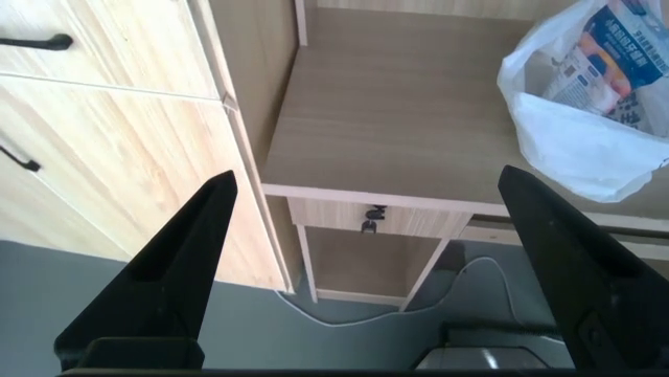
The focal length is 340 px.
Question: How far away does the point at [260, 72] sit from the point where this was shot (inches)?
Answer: 20 in

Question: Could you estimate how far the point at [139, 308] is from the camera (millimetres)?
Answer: 76 mm

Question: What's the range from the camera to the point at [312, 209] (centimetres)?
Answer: 56 cm

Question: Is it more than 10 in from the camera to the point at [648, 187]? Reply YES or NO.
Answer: YES

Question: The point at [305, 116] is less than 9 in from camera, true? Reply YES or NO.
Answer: NO

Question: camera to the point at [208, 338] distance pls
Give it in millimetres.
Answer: 1071 mm

